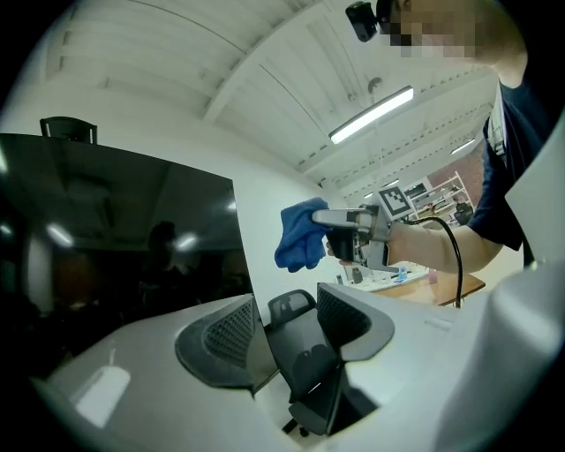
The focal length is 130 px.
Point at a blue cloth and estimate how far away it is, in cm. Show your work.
Position in the image: (301, 247)
Edges: (298, 270), (309, 200)
Apparent size = √((309 - 298)² + (270 - 200)²) = 71 px
Actual size ≈ 13.3 cm
Distance from the camera = focal length × actual size / apparent size = 130 × 13.3 / 71 = 24.4 cm
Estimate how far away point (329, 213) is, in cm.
22.9
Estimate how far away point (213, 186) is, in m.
0.41
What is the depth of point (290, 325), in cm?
70.7
